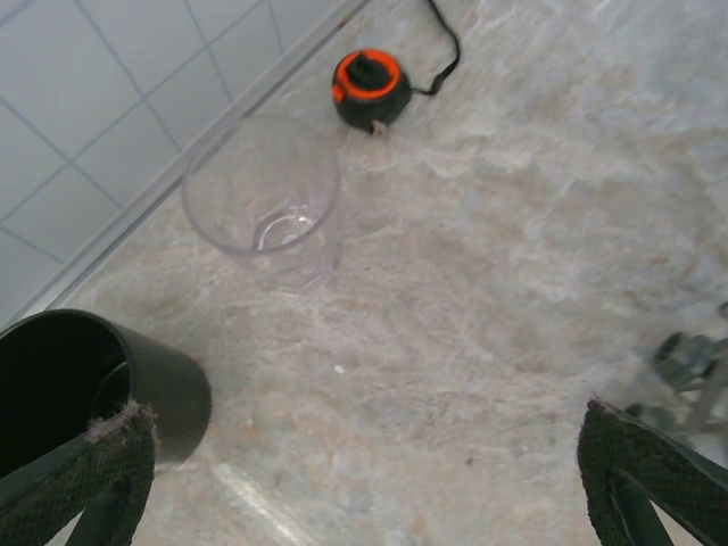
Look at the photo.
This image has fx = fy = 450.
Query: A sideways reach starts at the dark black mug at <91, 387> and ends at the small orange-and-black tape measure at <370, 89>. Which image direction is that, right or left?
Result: Right.
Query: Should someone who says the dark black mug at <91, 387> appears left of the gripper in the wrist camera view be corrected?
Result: No.
